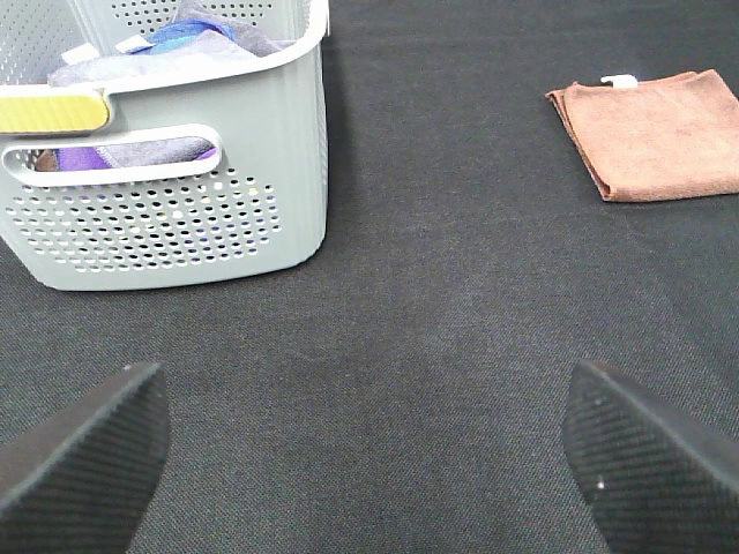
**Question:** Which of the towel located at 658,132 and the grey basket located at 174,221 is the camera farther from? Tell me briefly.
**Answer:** That would be the towel.

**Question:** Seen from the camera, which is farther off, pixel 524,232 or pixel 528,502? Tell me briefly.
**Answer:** Pixel 524,232 is deeper.

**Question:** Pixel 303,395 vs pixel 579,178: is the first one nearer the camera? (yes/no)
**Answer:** Yes

